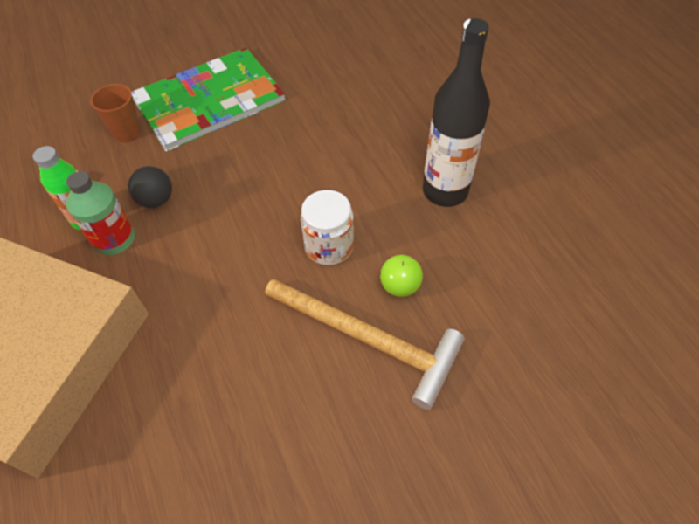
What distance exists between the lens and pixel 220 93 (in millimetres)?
1058

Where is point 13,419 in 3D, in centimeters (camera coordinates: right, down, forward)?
(-38.9, 18.3, 66.5)

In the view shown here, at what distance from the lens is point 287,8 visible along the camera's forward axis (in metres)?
1.23

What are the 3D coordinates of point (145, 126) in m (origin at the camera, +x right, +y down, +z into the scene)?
(-0.368, -0.245, 1.036)

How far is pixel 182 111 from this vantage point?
1034 mm

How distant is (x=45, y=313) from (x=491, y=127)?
765mm

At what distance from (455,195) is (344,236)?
0.672 feet

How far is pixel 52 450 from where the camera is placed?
0.71 metres

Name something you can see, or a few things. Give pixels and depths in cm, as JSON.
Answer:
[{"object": "jar", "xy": [328, 227], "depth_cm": 78.8}, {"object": "hammer", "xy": [380, 341], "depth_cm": 77.0}]

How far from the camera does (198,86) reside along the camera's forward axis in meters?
1.07

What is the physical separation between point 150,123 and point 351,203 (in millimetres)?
397

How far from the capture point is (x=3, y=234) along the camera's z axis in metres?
0.91

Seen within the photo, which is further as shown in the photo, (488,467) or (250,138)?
(250,138)

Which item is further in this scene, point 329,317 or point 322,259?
point 322,259

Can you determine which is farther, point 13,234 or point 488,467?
point 13,234

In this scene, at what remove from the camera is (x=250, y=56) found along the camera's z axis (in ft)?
3.66

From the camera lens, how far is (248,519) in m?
0.67

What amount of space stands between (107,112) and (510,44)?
2.530 feet
